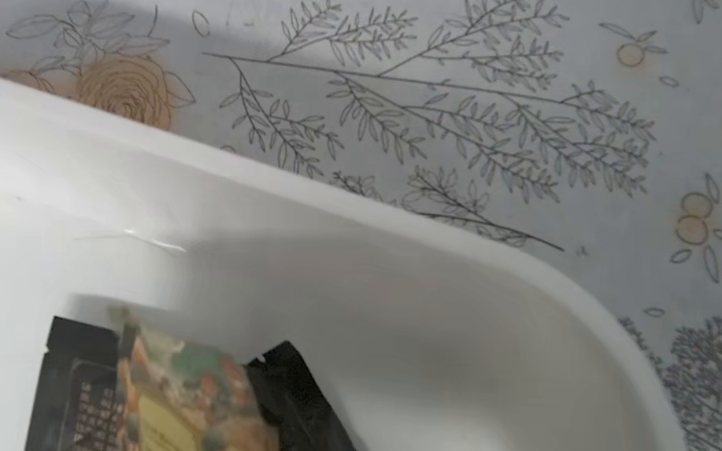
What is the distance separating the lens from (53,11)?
184mm

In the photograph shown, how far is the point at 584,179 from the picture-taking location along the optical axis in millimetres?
199

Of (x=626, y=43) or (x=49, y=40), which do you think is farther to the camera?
(x=626, y=43)

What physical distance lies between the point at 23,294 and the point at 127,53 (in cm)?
9.0

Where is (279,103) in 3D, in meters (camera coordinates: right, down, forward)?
(-0.031, -0.041, 0.190)

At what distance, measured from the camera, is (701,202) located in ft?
0.666

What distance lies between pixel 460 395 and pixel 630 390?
60mm

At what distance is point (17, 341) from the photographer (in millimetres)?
155

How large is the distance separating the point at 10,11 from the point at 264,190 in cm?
14.9

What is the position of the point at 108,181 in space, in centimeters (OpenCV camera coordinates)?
(-7.2, -1.2, 13.9)

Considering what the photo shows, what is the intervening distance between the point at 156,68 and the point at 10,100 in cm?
8.0

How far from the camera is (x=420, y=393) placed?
173 mm

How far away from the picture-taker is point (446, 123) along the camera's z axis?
197 mm

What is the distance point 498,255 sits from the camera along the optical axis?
121 millimetres

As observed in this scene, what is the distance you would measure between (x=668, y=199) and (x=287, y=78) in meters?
0.131

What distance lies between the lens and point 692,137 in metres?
0.207

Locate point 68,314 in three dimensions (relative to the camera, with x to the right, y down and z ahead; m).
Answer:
(-0.098, 0.028, 0.159)

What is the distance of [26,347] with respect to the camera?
0.155 meters

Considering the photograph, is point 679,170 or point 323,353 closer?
point 323,353

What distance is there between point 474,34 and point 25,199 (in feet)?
0.547

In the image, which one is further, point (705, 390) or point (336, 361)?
point (705, 390)
